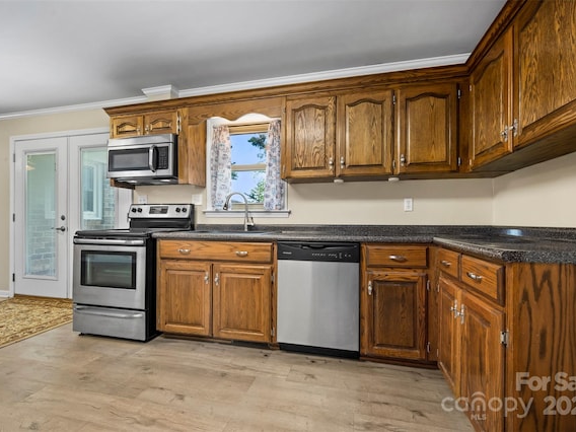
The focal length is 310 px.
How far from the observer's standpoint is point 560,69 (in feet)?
4.12

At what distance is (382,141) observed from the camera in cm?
250

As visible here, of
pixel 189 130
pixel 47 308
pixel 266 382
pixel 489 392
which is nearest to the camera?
pixel 489 392

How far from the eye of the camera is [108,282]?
274 centimetres

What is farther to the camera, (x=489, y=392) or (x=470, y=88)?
(x=470, y=88)

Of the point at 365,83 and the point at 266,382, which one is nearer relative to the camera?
the point at 266,382

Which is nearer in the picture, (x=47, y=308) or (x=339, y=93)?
(x=339, y=93)

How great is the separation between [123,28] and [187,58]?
1.75ft

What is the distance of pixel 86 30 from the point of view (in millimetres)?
2389

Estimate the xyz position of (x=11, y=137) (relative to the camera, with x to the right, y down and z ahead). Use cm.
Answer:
(-378, -108, 431)

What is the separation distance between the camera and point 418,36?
2386 millimetres

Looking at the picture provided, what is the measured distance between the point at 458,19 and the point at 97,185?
4.14 metres

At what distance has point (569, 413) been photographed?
1.06 m

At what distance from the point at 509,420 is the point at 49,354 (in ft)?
9.83

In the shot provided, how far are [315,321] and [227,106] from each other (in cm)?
208

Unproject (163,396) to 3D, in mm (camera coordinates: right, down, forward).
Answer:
(-734, 1067, 1838)

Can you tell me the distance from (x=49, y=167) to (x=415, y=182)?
4533 millimetres

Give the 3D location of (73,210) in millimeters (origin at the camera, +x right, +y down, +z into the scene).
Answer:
(-2715, -71, 3964)

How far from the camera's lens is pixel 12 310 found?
3571mm

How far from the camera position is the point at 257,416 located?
5.39 ft

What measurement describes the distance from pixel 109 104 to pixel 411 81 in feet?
11.4

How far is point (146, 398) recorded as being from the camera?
71.5 inches

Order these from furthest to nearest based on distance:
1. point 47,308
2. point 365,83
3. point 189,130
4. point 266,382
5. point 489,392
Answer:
point 47,308
point 189,130
point 365,83
point 266,382
point 489,392
